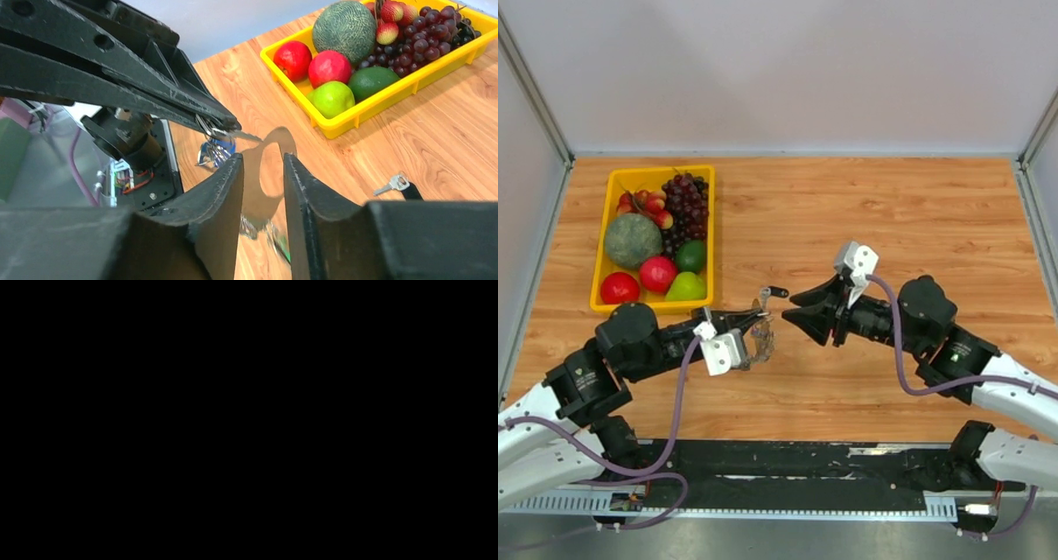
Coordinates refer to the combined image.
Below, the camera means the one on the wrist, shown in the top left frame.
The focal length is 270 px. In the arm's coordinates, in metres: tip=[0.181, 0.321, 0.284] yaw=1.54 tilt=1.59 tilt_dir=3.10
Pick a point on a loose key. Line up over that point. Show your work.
Loose key: pixel (392, 182)
Where the gripper would land: (302, 274)
Error right in the picture ≈ 0.143 m
Error up in the picture ≈ 0.111 m
Picture right, in the arm's axes = (cos(yaw), sin(yaw)) = (cos(1.54), sin(1.54)) = (0.031, 1.000)
Picture up, in the arm's axes = (-sin(yaw), cos(yaw)) = (-1.000, 0.031)
Move = error right × picture right + error up × picture up = 0.143 × (0.031, 1.000) + 0.111 × (-1.000, 0.031) = (-0.107, 0.146) m
Target = tip + move = (0.181, 0.321) + (-0.107, 0.146) = (0.074, 0.467) m
Length of the move = √((-0.107)² + 0.146²) = 0.181 m
Already lined up (within 0.02 m)? 0.181 ≥ 0.02, so no
